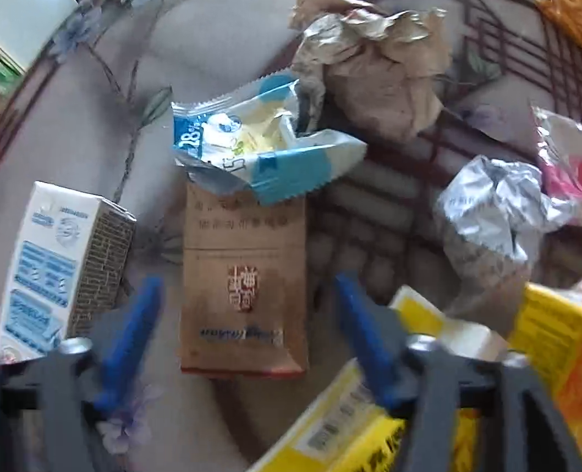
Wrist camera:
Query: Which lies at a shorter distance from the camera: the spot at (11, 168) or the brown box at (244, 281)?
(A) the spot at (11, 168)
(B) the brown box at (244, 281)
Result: B
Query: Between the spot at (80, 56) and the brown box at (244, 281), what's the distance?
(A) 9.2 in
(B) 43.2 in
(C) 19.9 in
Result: A
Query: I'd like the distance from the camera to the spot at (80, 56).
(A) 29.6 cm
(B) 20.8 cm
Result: B
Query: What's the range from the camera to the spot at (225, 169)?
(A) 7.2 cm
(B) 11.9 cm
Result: B
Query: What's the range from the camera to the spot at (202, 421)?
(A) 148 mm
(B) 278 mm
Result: A
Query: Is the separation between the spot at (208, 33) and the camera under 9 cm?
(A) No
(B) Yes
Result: A
